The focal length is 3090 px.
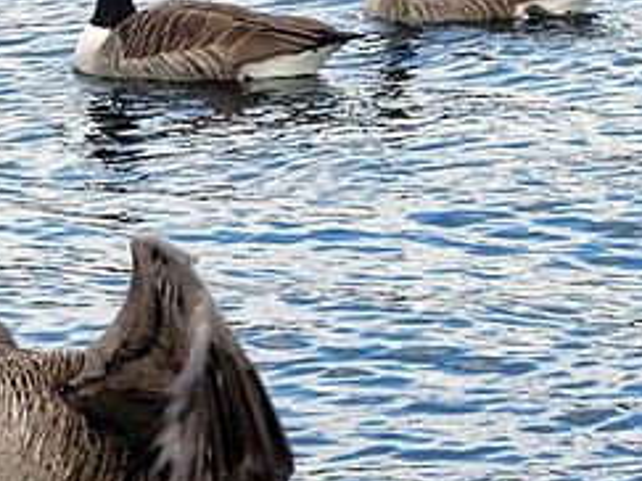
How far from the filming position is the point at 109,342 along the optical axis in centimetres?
759

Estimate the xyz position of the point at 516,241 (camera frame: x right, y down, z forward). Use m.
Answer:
(0.97, 0.01, 15.31)

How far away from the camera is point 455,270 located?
48.8 ft

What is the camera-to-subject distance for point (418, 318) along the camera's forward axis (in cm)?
1409

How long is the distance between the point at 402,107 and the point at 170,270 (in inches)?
475

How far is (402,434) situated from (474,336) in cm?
137

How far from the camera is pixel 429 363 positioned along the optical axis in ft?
44.2

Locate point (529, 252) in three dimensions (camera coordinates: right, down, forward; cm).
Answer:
(102, 6, 1510)

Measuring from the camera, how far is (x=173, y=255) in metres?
7.01

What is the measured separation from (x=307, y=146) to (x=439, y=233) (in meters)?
2.70

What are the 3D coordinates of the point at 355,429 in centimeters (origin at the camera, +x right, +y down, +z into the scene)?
(14, 77, 1258)

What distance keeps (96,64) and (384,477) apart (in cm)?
931

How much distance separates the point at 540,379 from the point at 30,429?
5.73 meters

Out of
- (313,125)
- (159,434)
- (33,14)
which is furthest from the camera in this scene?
(33,14)

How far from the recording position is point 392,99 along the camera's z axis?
19.5 metres

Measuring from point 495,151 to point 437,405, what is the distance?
14.9 ft

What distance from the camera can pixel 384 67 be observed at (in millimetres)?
20729

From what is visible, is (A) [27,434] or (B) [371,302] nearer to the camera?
(A) [27,434]

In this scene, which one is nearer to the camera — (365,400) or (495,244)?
(365,400)

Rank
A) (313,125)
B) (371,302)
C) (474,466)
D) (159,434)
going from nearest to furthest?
(159,434)
(474,466)
(371,302)
(313,125)

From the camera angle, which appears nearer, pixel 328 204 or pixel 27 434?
pixel 27 434

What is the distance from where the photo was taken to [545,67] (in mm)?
19955

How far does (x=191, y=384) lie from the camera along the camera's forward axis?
6737mm
